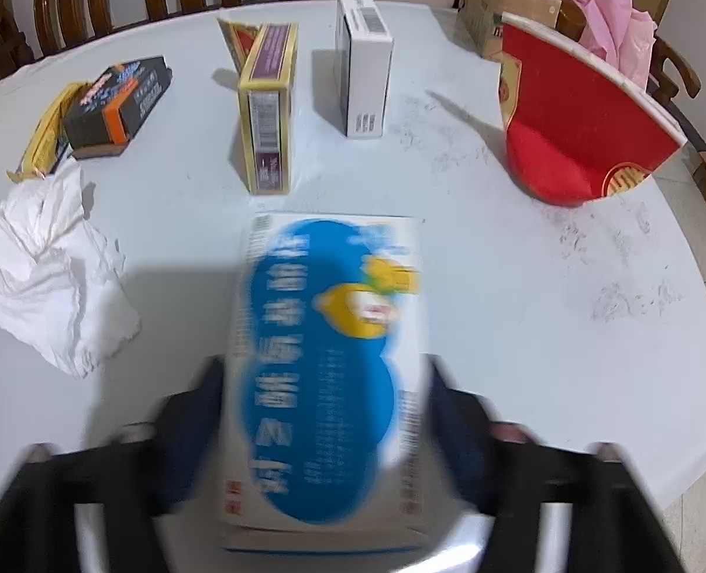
does the blue box at pixel x=326, y=368 exceed 50 mm in distance from the camera
True or false?
Answer: true
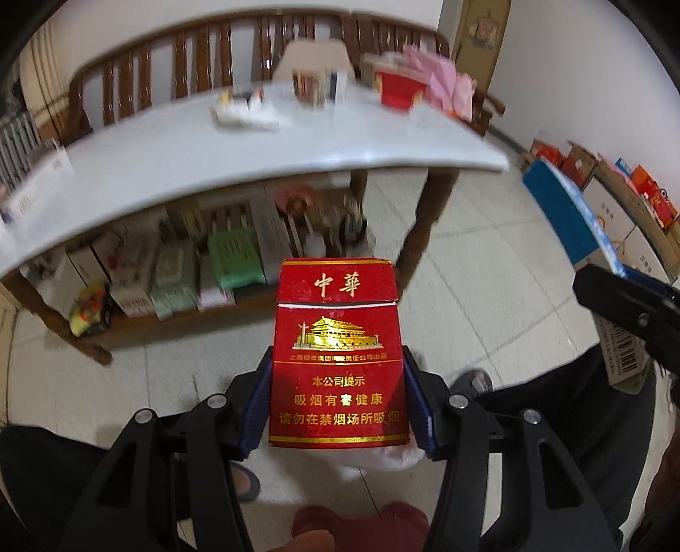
does the red cigarette pack at pixel x=336, y=353 exceed 200 mm in distance from the camera
True or false?
Answer: false
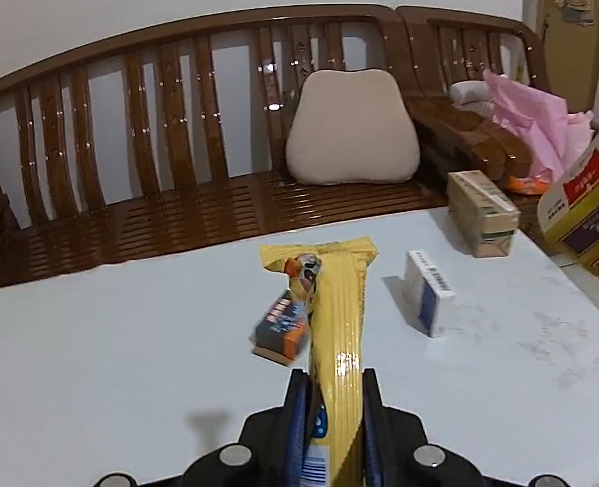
does the drink carton at pixel x=484, y=212 exceed 1100 mm in distance from the camera
True or false?
Answer: false
